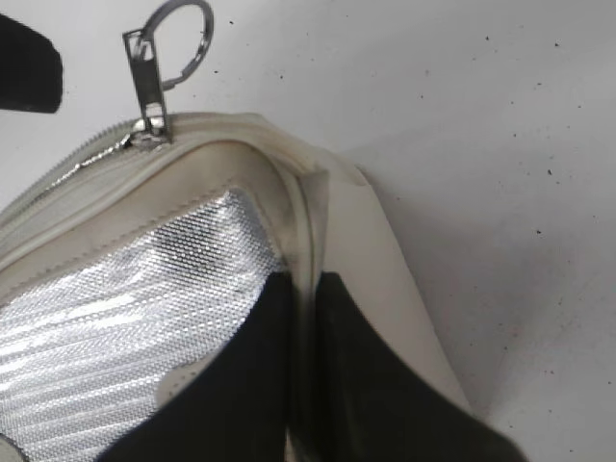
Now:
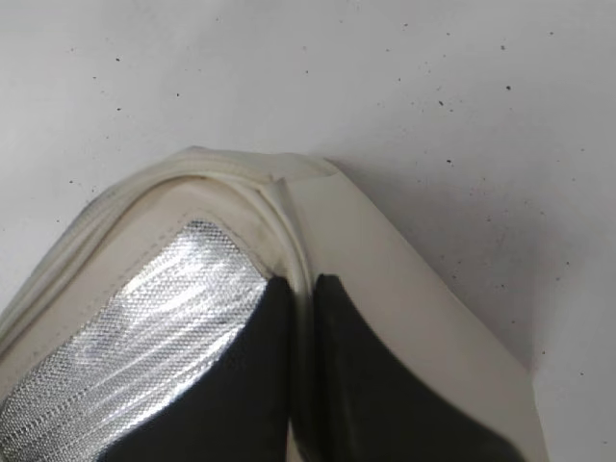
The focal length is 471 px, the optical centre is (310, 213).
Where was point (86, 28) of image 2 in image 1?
out of view
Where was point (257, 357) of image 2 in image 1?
on the gripper
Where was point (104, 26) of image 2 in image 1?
out of view
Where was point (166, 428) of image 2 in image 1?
on the gripper
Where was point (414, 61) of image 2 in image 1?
[551, 112]
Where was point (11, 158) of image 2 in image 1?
[89, 67]
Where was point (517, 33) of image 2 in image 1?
out of view
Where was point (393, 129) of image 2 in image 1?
[503, 172]
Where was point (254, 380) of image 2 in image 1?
on the gripper
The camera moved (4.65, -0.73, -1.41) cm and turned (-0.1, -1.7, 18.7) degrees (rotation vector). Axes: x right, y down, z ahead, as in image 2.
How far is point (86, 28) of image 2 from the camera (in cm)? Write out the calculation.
In image 1: out of view, so can't triangulate
Depth by eye ≈ 28.0 cm
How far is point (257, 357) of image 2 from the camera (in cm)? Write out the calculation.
In image 1: it moves with the camera, so can't triangulate
Depth by eye ≈ 8.1 cm
